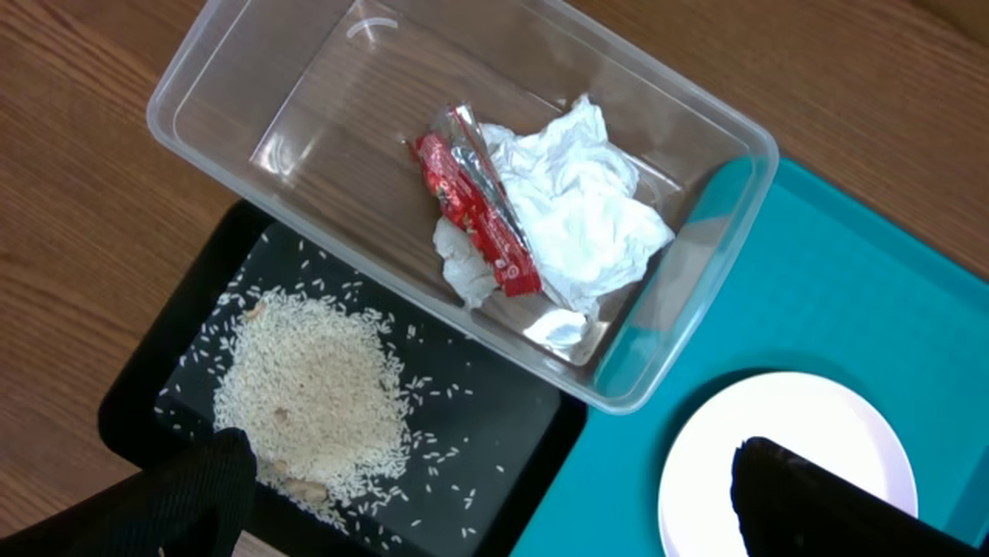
If you measured the red wrapper at (452, 149) with a tape, what would you get along its longest side? Tell me briefly.
Answer:
Maybe 12.3 cm.
Give your best guess for how wide the red wrapper at (452, 149) is. Answer in a sentence.
Answer:
I'd put it at 3.9 cm.
I want to know how far the red wrapper at (452, 149) is from the camera. Tell me briefly.
Answer:
Looks like 32.2 cm.
distance camera the black tray at (519, 420)
Tell me briefly.
Answer:
Maybe 36.3 cm.
